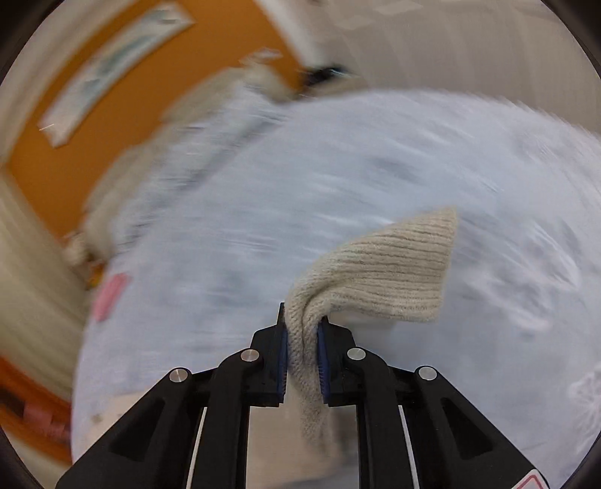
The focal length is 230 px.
Judging by eye, point [316, 123] is 748 millimeters from the camera.
Seen from the camera, point [219, 104] lies at a depth of 1251 millimeters.
Point [253, 161] lies at roughly 786 millimeters from the camera.
From the lens, point [332, 360] is about 73 millimeters away.
Of point [497, 266] and point [183, 79], the one farther from the camera is point [183, 79].
Point [183, 79] and point [128, 359] are 1826 millimeters apart.
The range from the camera to point [128, 359] is 394 millimeters.
